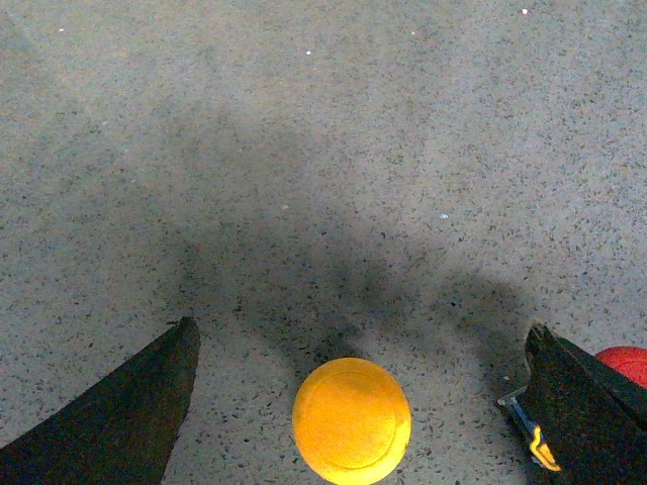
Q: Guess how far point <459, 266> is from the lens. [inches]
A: 9
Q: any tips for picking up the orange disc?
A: grip it gently by its sides
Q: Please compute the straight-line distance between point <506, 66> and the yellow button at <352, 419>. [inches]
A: 11
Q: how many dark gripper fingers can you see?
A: there are two dark gripper fingers in view.
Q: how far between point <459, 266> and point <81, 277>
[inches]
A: 9
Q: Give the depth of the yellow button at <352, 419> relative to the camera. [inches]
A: 5
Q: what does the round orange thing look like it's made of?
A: it looks like it's made of smooth plastic.
